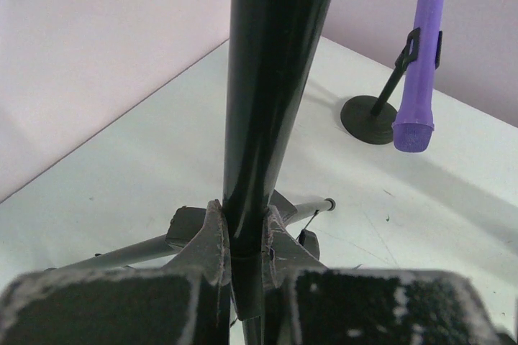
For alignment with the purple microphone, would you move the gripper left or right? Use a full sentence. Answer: To center on the purple microphone, the arm must translate right.
